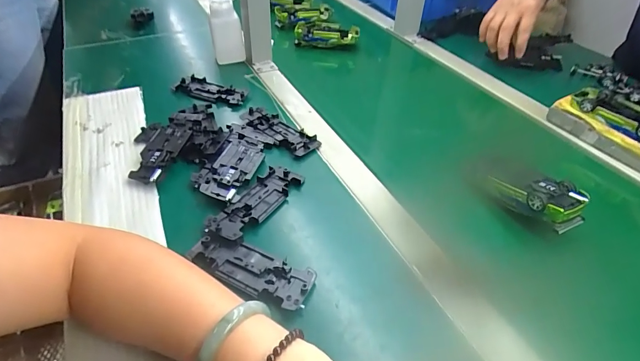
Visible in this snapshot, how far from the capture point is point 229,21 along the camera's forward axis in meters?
0.623

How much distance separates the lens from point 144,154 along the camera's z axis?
0.456 metres

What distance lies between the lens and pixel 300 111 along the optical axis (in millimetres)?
566

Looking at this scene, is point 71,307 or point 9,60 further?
point 9,60

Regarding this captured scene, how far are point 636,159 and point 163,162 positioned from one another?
1.984ft

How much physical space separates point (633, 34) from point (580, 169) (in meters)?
0.372

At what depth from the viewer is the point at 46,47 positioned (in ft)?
2.959

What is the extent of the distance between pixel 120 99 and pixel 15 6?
52.4cm

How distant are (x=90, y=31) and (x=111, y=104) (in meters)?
0.343

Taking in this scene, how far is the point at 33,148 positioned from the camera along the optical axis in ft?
2.975

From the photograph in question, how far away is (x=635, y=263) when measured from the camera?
1.877ft

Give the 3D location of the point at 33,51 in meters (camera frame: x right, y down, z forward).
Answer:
(-0.669, -0.301, 0.842)

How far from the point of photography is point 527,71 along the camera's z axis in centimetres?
71.0

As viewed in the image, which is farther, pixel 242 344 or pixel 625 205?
pixel 625 205

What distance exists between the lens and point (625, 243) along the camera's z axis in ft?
1.861

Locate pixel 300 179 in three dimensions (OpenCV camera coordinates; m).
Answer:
(-0.024, -0.001, 0.443)

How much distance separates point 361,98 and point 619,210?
52.5 centimetres

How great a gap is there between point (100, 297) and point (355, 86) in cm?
67.8

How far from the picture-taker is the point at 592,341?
2.094 feet

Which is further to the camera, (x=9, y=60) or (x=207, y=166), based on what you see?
(x=9, y=60)

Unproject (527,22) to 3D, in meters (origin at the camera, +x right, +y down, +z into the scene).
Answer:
(0.352, -0.267, 0.614)

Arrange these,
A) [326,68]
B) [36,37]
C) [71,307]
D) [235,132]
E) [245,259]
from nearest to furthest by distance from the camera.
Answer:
[71,307] → [245,259] → [235,132] → [326,68] → [36,37]

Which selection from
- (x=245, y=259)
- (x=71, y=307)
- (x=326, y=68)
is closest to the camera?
(x=71, y=307)
